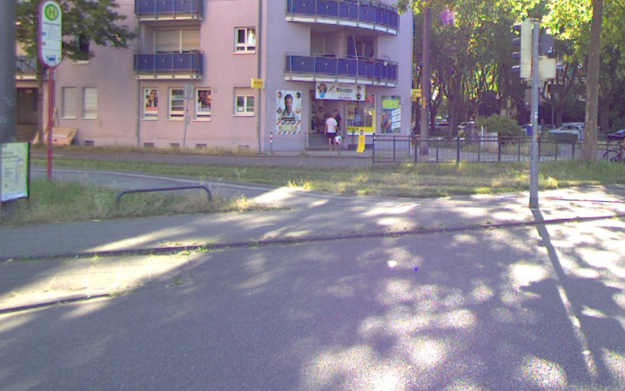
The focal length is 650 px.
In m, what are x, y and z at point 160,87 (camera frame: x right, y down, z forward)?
(-7.34, -5.16, 33.73)

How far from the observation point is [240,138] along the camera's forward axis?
105 ft

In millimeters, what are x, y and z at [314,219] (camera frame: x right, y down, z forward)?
(54, 349, 10336)

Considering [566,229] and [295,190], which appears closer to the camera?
[566,229]

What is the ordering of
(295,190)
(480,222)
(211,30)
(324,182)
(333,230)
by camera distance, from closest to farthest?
(333,230)
(480,222)
(295,190)
(324,182)
(211,30)

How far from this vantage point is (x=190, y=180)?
1524 cm

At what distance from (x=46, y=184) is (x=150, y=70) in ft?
69.0

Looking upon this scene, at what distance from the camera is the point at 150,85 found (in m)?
34.2

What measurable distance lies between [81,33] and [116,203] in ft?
70.3

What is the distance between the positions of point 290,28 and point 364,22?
3.87 metres

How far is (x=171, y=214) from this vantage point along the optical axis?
11.3m

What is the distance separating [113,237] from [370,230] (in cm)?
332

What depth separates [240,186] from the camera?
1446 cm

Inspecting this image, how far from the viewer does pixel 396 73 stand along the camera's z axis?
35.5 meters

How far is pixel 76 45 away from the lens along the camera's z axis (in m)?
32.1

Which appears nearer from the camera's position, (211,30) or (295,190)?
(295,190)

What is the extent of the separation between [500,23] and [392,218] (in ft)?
113

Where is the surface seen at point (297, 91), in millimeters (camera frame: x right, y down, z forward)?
(-677, -4869, 32235)

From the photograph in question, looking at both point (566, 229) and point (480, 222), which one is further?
point (480, 222)

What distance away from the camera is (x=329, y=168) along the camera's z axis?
1949cm

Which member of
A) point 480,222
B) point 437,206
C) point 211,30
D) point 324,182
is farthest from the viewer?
point 211,30

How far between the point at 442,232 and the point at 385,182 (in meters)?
6.38

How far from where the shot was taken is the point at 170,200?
12.3 m
